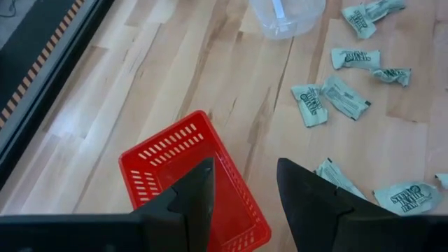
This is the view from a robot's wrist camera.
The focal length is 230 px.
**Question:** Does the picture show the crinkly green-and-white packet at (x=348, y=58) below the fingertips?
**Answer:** No.

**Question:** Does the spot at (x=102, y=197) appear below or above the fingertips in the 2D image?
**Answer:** In the 2D image, the spot at (x=102, y=197) is below the fingertips.

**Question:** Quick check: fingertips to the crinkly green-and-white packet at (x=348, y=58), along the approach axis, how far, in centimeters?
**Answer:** Roughly 22.1 cm.

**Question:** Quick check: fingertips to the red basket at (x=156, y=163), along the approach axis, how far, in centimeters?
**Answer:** Roughly 16.3 cm.

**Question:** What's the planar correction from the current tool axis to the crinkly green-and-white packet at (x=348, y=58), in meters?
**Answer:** The gripper should go 0.155 m to the right and 0.040 m up.

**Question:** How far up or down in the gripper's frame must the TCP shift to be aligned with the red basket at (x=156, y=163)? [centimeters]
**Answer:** The up/down move of the end effector in its own frame that lines it up with the red basket at (x=156, y=163) is 8.8 cm down.

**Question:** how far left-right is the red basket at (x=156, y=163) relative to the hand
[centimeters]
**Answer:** 10.1 cm to the left or so.

